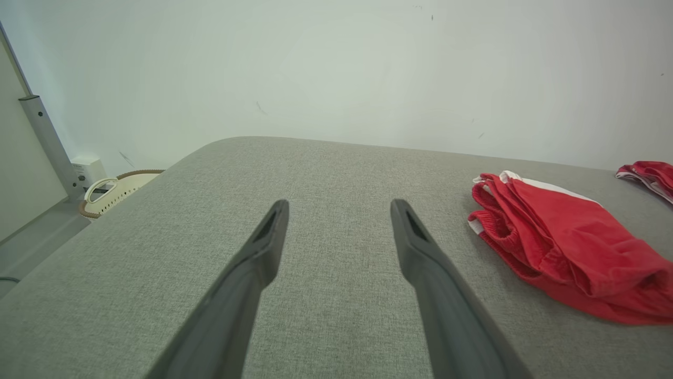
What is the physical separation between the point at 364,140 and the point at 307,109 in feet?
0.50

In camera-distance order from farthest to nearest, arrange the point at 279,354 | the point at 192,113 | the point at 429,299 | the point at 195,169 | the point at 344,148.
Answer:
the point at 192,113, the point at 344,148, the point at 195,169, the point at 279,354, the point at 429,299

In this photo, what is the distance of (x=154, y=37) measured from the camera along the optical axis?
56.1cm

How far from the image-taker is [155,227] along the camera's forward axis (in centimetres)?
25.9

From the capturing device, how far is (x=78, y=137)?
695 millimetres

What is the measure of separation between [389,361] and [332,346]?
0.04 meters

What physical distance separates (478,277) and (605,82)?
24.72 inches

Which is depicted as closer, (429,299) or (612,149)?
(429,299)

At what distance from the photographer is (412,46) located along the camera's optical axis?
1.730 feet

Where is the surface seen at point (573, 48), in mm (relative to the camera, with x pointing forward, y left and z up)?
(501, -487, 276)

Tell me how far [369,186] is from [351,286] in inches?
5.65

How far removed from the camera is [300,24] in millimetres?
528

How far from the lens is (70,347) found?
0.16 m

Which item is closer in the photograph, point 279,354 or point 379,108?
point 279,354

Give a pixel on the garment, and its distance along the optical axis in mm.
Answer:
(557, 237), 207 mm

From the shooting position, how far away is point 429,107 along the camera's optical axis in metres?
0.58

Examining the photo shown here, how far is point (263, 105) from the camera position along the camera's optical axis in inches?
24.00

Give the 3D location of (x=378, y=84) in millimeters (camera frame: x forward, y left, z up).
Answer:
(567, -93, 217)
